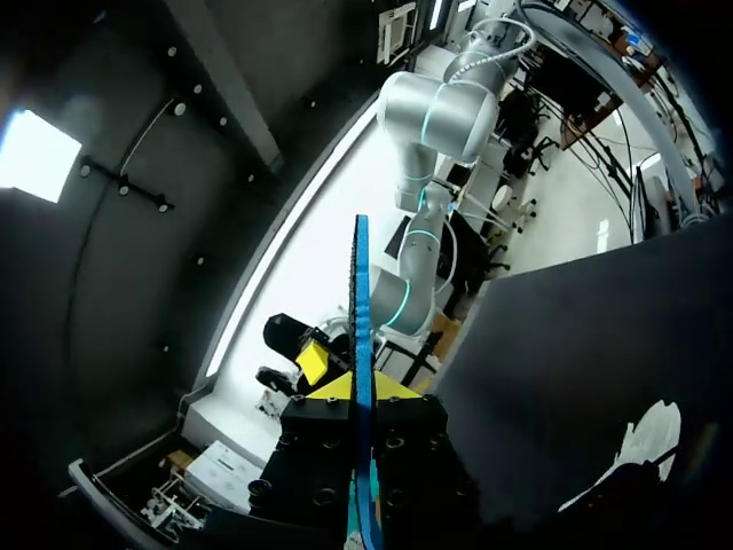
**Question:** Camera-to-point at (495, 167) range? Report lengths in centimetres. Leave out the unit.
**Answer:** 331

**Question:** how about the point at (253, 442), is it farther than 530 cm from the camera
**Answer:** no

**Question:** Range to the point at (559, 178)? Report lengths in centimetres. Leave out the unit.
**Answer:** 176

